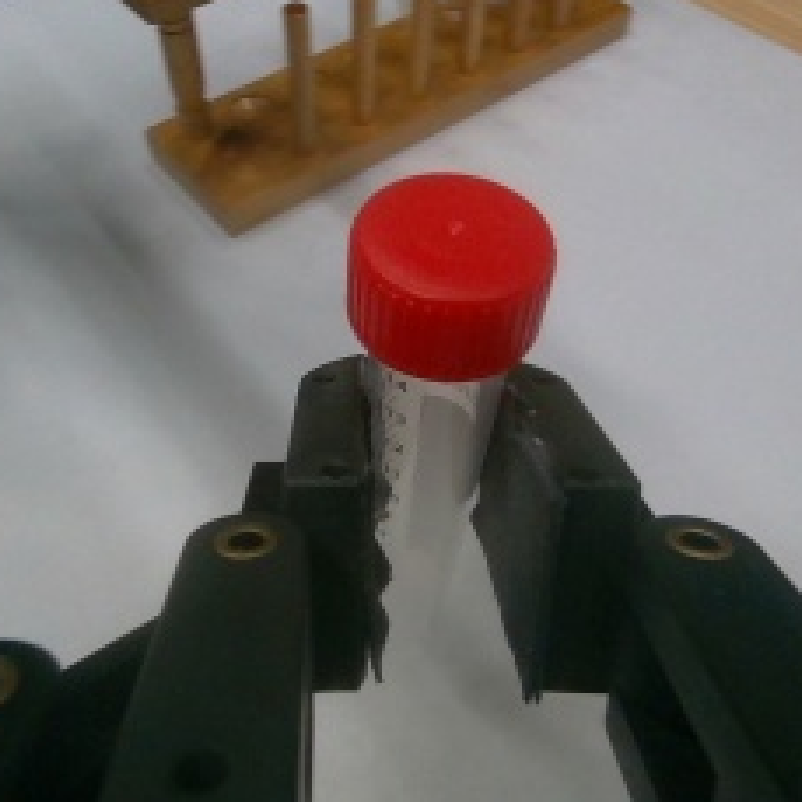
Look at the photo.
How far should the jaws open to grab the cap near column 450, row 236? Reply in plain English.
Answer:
17 mm, roughly.
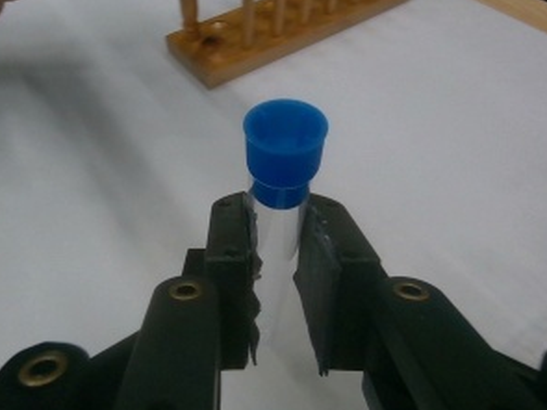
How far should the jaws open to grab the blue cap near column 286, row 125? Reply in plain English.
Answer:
13 mm, roughly.
